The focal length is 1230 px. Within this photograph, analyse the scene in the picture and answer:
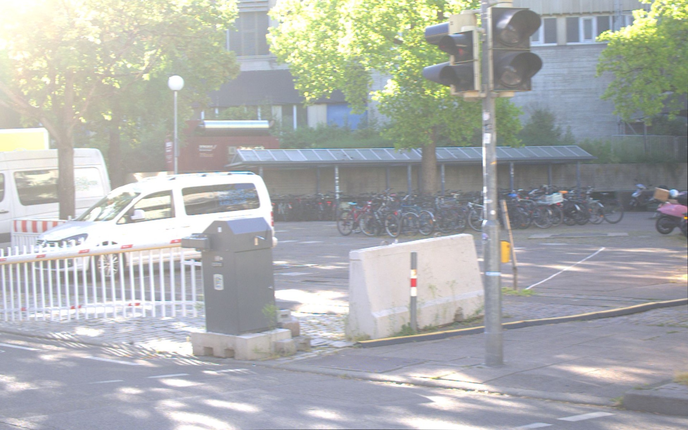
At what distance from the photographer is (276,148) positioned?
48086 millimetres

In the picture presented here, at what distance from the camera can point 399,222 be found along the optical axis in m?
32.5

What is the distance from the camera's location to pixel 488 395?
10.2 metres

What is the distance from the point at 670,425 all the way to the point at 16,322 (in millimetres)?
11182

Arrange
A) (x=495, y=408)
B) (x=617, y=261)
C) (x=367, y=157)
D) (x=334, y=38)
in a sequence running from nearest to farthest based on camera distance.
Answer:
(x=495, y=408), (x=617, y=261), (x=334, y=38), (x=367, y=157)

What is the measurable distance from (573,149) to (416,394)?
138ft

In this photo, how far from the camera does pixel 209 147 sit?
50080 mm

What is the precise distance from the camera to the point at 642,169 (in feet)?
178

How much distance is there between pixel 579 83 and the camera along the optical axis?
62.6 metres

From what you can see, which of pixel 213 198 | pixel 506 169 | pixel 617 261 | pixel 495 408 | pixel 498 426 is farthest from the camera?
pixel 506 169

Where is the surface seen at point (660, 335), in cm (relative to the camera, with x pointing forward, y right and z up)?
(1253, 326, -127)

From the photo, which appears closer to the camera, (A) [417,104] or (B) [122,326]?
(B) [122,326]

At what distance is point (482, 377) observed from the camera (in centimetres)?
1074

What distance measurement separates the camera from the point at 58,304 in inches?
646

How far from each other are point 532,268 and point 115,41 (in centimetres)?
976

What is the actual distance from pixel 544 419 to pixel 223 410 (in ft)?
8.10

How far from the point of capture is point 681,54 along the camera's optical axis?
40.1m

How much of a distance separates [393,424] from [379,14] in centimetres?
2909

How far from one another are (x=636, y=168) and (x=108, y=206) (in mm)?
35201

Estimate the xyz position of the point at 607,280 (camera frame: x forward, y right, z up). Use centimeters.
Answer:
(1852, 401, -105)

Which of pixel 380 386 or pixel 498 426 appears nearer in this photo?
pixel 498 426

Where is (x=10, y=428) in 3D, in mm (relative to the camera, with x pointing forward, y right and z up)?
(8642, -2331, -1520)

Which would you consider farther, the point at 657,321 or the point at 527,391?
the point at 657,321
